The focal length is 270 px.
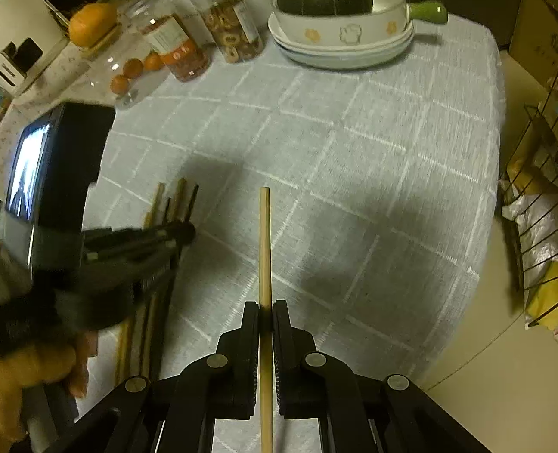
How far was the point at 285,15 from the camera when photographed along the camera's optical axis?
0.685 ft

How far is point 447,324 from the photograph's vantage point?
0.154 metres

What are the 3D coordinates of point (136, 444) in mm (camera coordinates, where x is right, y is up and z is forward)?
(-34, -52, 40)

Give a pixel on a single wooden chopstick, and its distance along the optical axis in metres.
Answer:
[264, 240], 0.137 metres

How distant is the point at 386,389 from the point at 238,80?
1.109ft

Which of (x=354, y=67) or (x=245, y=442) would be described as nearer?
(x=245, y=442)

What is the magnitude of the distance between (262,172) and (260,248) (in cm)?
11.8

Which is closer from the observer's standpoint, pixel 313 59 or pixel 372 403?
pixel 372 403

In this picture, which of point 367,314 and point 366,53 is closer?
point 367,314

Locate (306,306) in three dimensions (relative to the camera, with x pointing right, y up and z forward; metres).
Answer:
(0.021, -0.059, 0.189)

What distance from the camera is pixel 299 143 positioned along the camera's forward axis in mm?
237

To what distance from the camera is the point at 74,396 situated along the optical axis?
9.9cm

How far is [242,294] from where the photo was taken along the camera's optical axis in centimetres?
20.5

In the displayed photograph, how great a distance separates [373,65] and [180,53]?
245mm

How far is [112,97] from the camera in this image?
1.142 feet

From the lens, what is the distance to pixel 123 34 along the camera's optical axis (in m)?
0.274

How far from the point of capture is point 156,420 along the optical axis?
0.189 ft

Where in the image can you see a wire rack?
(557, 196)

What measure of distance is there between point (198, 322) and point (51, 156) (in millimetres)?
175
